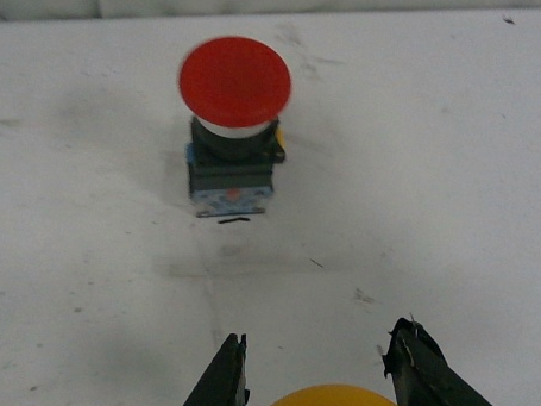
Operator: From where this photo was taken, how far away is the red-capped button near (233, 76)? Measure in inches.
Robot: Close to 6.3 inches.
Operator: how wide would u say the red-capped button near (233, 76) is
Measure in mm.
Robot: 37 millimetres wide.
